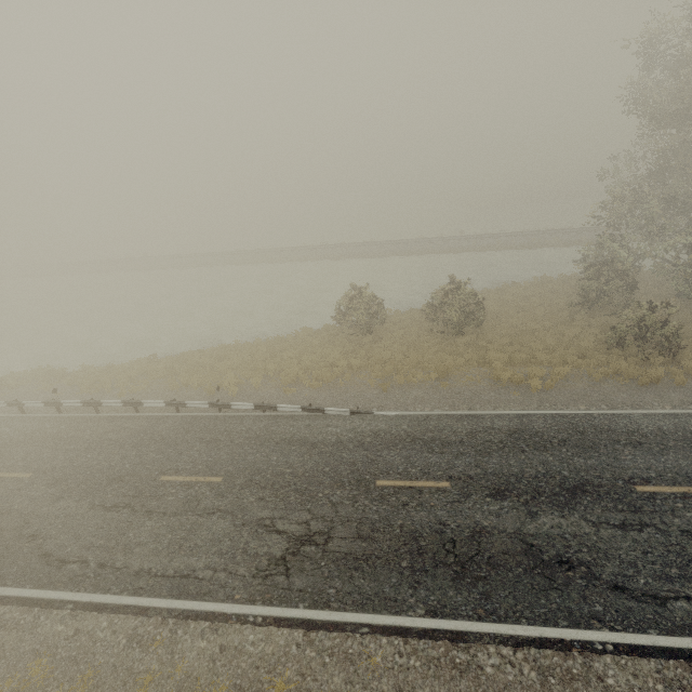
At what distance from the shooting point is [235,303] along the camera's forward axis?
3038 centimetres

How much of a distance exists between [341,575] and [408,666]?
2.22 meters

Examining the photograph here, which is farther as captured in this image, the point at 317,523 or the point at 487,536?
the point at 317,523

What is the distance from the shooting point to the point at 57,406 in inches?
619

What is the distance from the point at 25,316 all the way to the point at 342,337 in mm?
33012

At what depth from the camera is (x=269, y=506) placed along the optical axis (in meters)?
10.5

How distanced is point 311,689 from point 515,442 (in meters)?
8.91

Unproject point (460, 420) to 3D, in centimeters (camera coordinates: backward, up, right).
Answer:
(-1327, -284, 437)

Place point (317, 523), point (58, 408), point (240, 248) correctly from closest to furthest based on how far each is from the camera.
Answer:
point (317, 523), point (58, 408), point (240, 248)

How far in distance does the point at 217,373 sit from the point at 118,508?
8514mm

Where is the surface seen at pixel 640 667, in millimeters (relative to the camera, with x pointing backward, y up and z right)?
(-6734, -6261, 5735)

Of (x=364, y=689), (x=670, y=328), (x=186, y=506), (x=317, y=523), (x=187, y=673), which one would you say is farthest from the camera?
(x=670, y=328)

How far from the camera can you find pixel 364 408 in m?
14.7

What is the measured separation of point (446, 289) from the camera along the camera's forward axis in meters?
18.6

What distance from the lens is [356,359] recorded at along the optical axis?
17.5 meters

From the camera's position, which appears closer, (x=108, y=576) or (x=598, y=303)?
(x=108, y=576)

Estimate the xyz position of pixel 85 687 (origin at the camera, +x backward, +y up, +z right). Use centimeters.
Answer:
(-722, -712, -543)

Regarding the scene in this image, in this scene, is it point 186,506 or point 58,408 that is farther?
point 58,408

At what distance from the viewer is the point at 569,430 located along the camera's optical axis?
12.2 meters

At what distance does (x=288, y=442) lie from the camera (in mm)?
12930
